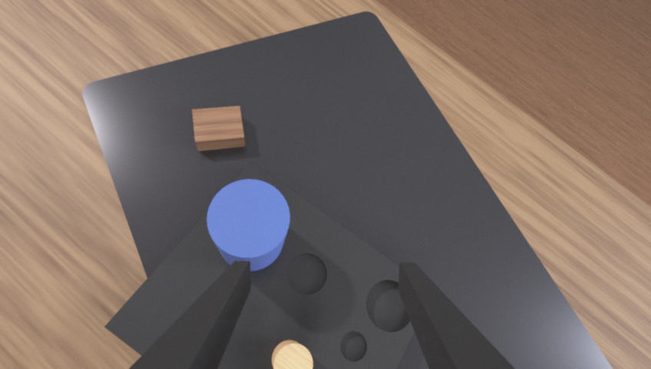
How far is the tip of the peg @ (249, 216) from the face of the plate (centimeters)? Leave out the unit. 6.6
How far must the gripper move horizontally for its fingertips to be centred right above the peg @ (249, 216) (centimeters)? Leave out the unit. 5.8
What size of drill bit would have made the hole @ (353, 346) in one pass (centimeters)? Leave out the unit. 2.1
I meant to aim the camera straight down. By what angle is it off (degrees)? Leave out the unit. 24
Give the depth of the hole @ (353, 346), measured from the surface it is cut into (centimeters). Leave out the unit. 0.6
